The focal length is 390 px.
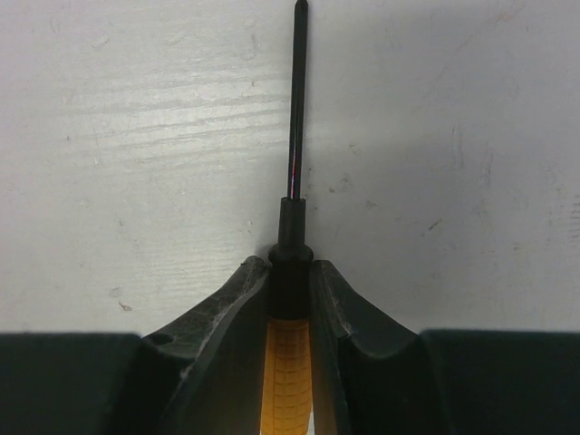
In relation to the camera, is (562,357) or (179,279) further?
(179,279)

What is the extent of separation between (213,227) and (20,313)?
0.095 metres

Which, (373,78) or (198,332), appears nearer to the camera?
(198,332)

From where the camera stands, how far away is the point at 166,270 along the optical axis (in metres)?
0.155

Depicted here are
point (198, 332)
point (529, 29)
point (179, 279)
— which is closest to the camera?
point (198, 332)

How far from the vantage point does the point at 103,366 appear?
1.24 inches

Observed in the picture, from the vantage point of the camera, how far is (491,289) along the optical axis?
0.146 meters

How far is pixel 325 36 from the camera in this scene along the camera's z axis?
126mm

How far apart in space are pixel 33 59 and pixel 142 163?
0.050 metres

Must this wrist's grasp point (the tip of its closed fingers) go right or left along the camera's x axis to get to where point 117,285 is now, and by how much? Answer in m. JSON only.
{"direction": "left", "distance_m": 0.069}

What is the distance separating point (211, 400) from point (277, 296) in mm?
86

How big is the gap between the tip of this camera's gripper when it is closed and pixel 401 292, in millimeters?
45

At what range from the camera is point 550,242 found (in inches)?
5.48

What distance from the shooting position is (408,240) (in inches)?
5.64

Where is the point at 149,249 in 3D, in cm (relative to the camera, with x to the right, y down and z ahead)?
(-5.4, 1.2, 15.3)

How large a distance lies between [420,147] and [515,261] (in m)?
0.056

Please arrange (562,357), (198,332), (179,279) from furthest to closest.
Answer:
(179,279) → (198,332) → (562,357)

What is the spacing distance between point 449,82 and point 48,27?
13.5 cm

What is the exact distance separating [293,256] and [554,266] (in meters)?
0.096

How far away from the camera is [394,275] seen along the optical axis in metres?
0.148

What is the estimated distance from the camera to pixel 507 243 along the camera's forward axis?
0.461 feet

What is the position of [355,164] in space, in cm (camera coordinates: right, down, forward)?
(2.3, -1.9, 13.7)

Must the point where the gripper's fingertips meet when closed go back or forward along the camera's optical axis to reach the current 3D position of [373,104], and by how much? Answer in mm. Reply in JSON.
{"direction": "back", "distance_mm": 19}

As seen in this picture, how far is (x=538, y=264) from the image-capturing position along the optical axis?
0.142 m

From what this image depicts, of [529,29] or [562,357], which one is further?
[529,29]

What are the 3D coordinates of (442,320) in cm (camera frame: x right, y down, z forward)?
(5.9, 4.0, 15.2)

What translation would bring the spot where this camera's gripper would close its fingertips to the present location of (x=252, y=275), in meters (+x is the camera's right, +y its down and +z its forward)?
(-0.010, -0.001, -0.033)
